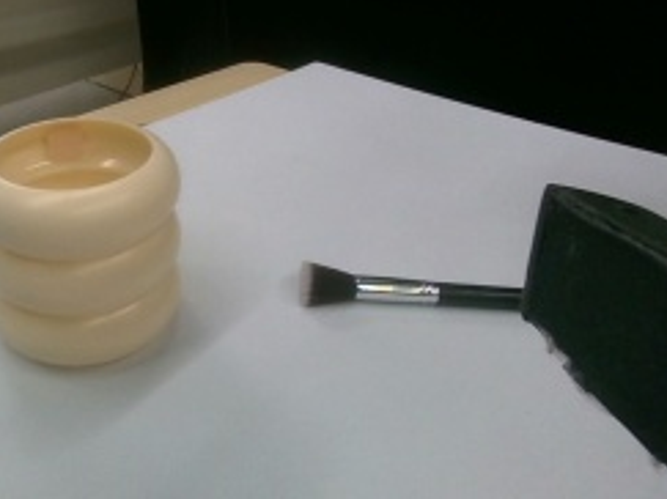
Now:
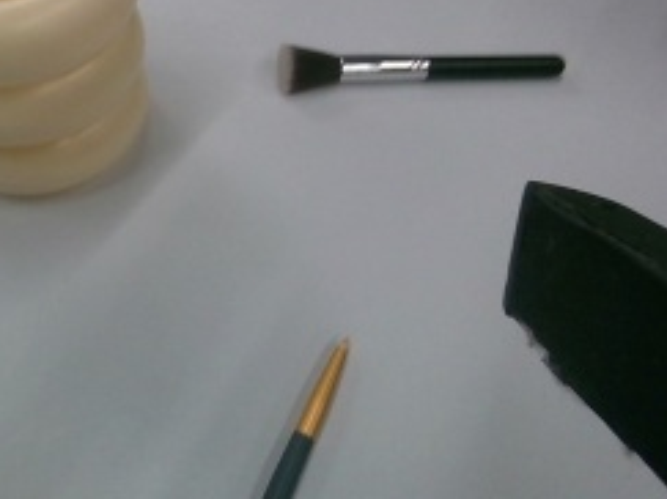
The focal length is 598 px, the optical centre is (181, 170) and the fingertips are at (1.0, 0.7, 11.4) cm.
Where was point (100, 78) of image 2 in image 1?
[137, 264]
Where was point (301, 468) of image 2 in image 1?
out of view
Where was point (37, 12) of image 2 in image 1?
[93, 202]
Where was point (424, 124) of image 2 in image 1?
[433, 343]
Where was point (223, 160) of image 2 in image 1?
[243, 356]
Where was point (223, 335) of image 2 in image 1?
out of view
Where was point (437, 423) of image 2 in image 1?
out of view
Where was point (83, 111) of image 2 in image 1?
[119, 290]
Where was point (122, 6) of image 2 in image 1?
[161, 207]
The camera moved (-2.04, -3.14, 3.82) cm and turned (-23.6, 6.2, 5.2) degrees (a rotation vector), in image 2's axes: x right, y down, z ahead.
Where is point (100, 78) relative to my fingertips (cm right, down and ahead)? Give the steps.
Match in image 1: (137, 264)
Lens distortion: small
With the camera's turn undone = (137, 264) rotated by (23.6, -6.2, -5.2) degrees = (66, 20)
Shift in y = 20 − 78 = -58 px
Pixels from centre = 20 − 170 = -150 px
Depth = (focal length × move down − pixels from centre × move ahead) / shift = (598 × (-3.14) − (-150) × 3.82) / (-58) = (-1877.72 − (-573)) / (-58) = -1304.72 / (-58) = 22.5 cm
Right of the camera = (x − centre x) × depth / focal length = (100 − 181) × 22.5 / 598 = -3.0 cm
Down from the camera = (y − centre y) × depth / focal length = (78 − 170) × 22.5 / 598 = -3.5 cm
Offset = (right, down, depth) − fingertips = (-3.0, -3.5, 22.5) − (1.0, 0.7, 11.4) = (-4.0, -4.2, 11.1) cm
Between the fingers? no
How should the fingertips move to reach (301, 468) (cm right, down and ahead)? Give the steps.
Match in image 1: out of view, so can't triangulate
Depth by eye ≈ 19.1 cm
Right of the camera = (x − centre x) × depth / focal length = (301 − 181) × 19.1 / 598 = 3.8 cm
Down from the camera = (y − centre y) × depth / focal length = (468 − 170) × 19.1 / 598 = 9.5 cm
Offset = (right, down, depth) − fingertips = (3.8, 9.5, 19.1) − (1.0, 0.7, 11.4) = (2.8, 8.8, 7.7) cm
Between the fingers? no
